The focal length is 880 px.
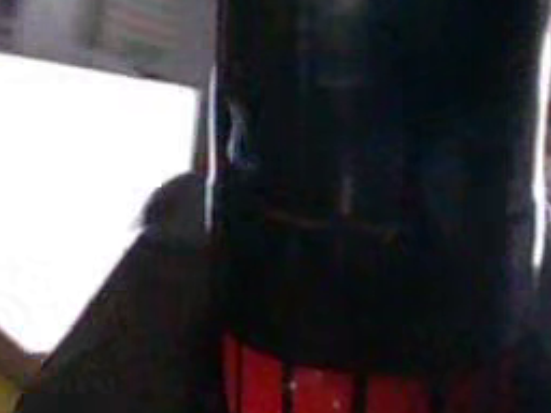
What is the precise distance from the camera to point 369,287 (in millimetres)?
58

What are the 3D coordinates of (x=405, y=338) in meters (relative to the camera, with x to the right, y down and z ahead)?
(0.009, 0.009, 0.058)

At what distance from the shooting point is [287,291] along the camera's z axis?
59mm

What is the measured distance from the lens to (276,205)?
0.059m

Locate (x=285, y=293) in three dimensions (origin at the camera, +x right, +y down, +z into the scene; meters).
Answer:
(0.001, 0.006, 0.059)

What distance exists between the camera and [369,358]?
0.192 feet

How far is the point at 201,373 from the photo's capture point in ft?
0.205

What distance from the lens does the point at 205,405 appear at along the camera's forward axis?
0.061m

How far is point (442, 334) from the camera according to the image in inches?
2.31

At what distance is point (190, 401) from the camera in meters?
0.061

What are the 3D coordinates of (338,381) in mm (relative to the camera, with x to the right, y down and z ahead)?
(4, 11, 59)

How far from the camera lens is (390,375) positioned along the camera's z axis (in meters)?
0.059
